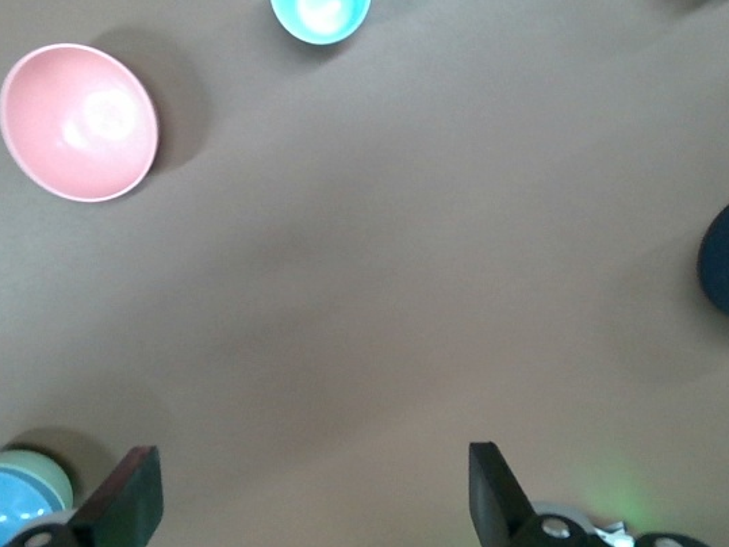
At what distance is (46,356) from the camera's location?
0.58m

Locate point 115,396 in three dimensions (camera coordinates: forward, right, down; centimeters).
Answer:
(60.3, -29.0, 14.2)

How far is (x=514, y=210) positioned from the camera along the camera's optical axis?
0.54 metres

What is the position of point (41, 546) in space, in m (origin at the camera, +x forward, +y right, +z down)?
(0.101, -0.063, 0.053)

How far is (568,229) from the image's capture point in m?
0.55

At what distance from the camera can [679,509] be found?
67.5 cm

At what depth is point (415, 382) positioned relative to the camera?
0.60 metres

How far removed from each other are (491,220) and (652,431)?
33.8cm

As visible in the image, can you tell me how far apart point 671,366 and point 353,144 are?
1.443ft

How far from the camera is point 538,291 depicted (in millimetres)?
569

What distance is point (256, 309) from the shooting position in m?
0.57

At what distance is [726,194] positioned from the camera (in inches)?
21.18

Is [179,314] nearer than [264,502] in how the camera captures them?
Yes

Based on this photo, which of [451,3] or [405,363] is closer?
[451,3]

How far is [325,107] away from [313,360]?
274 mm

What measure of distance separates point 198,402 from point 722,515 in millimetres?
672

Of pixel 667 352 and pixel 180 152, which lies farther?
pixel 667 352
